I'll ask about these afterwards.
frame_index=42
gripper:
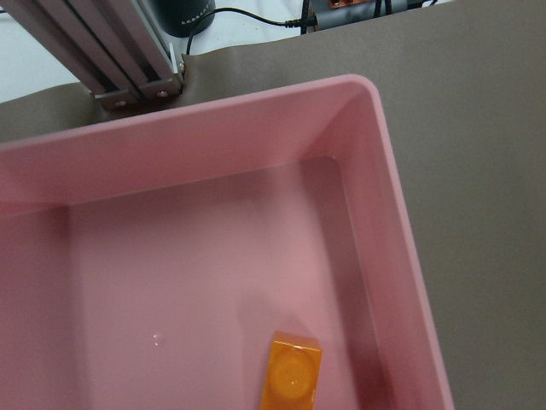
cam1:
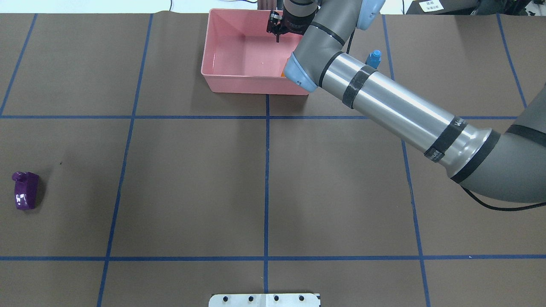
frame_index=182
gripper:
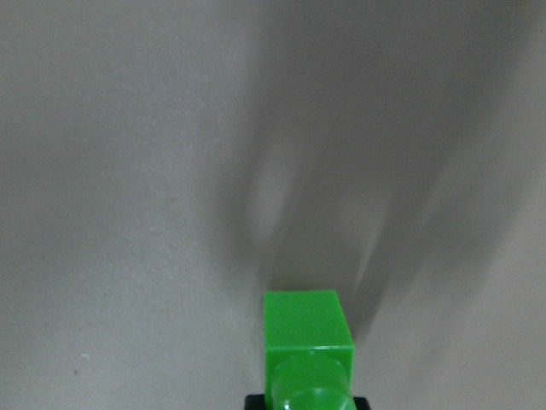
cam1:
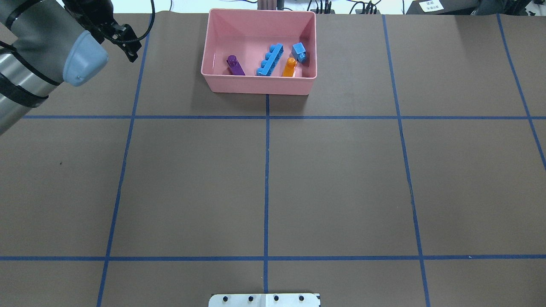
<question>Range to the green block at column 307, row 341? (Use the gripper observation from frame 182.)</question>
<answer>The distance between the lens and the green block at column 307, row 341 is 130 millimetres.</answer>
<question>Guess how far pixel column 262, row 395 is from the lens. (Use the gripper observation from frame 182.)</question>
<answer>Measured from the camera, pixel column 262, row 395 is 146 millimetres away.</answer>
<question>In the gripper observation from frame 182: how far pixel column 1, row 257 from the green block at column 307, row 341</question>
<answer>The green block at column 307, row 341 lies at a distance from pixel column 1, row 257 of about 127 millimetres.</answer>
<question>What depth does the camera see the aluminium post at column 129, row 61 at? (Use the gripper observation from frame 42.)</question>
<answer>In camera coordinates, the aluminium post at column 129, row 61 has a depth of 266 millimetres.</answer>
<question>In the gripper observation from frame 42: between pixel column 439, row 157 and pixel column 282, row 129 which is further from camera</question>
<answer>Of the two, pixel column 439, row 157 and pixel column 282, row 129, the farther is pixel column 439, row 157.</answer>
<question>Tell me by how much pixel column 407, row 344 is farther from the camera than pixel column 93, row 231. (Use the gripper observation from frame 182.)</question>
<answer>The difference in camera distance, pixel column 407, row 344 minus pixel column 93, row 231, is 27 millimetres.</answer>
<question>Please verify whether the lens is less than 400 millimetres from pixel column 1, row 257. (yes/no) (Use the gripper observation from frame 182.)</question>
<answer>yes</answer>
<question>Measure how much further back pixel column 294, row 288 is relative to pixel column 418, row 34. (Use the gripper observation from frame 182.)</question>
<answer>From the camera, pixel column 294, row 288 is more distant than pixel column 418, row 34 by 30 millimetres.</answer>
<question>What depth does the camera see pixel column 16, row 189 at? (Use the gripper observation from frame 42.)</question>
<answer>The z-distance from the camera to pixel column 16, row 189 is 263 millimetres.</answer>
